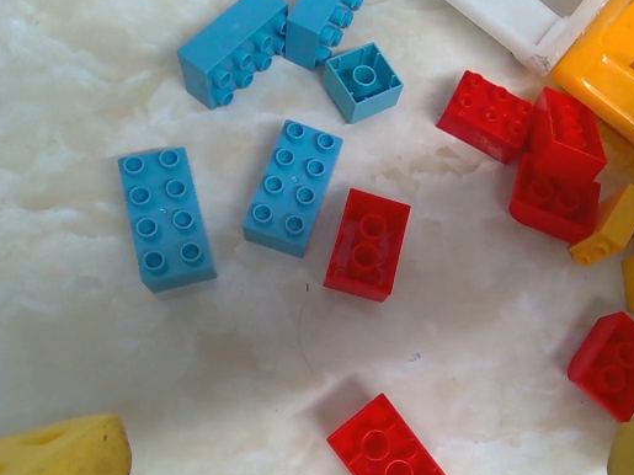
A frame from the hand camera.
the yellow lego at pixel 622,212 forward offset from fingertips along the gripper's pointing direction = 6.9 in
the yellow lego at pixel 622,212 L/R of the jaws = right
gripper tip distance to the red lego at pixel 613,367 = 7.5 in
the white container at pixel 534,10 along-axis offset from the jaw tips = 9.5 in
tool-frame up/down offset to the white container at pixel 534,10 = 3.3 in up
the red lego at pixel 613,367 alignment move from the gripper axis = 4.8 in right, then 3.1 in down
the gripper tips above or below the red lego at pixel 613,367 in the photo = below
